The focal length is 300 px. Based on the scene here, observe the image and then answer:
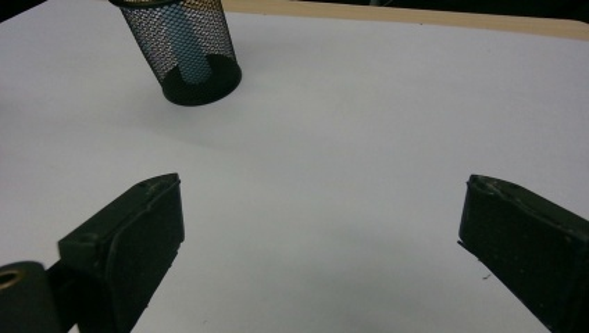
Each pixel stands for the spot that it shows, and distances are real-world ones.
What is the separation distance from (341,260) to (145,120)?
0.222 meters

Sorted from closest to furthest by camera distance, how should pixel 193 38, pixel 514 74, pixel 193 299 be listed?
pixel 193 299
pixel 193 38
pixel 514 74

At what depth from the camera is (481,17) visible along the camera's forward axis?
1.307ft

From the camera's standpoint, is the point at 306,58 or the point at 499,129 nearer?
the point at 499,129

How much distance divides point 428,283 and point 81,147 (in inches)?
11.65

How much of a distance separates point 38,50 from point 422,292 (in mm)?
518

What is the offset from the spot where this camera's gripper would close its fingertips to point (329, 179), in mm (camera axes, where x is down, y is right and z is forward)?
(4, 18, 110)

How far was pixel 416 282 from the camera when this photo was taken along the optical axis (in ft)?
0.563

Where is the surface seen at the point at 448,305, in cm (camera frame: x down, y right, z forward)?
(7.6, 8.4, 16.2)

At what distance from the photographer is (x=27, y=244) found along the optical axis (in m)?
0.208

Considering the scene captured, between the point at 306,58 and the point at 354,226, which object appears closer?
the point at 354,226

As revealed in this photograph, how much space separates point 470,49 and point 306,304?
30.5 cm

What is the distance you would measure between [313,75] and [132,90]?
0.192 metres

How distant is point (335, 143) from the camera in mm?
245

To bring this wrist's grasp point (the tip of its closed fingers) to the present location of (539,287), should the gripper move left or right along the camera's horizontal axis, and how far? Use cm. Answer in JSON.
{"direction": "right", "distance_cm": 4.7}

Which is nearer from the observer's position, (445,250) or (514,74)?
(445,250)

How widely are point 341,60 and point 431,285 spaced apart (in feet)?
0.774

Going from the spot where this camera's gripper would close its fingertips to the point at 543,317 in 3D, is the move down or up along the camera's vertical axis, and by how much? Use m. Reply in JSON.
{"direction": "down", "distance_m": 0.027}

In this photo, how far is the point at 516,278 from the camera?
7.3 centimetres

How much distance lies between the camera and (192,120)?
280 millimetres

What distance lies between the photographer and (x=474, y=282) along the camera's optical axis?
16.9 centimetres

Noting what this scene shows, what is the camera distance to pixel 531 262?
69 mm

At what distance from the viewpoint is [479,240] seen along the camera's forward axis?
0.268ft

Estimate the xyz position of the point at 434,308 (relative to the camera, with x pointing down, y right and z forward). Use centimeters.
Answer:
(7.8, 7.6, 16.2)

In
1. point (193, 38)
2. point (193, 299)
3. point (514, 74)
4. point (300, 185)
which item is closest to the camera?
point (193, 299)

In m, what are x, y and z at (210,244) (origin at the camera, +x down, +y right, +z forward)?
(0.052, -0.054, 0.197)

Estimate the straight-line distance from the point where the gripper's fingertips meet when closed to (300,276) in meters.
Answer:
0.090
